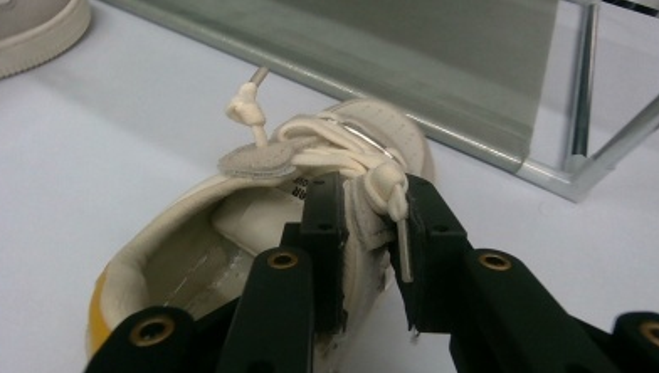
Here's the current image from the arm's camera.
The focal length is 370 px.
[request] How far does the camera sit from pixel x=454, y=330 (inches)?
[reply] Around 3.0in.
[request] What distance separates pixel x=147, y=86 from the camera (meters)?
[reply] Around 0.210m.
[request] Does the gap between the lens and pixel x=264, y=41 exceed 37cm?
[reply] No.
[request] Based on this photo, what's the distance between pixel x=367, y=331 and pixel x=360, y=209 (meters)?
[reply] Around 0.065m.
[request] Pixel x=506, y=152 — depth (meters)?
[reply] Around 0.198m.
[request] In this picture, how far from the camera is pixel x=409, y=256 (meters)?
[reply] Around 0.085m.
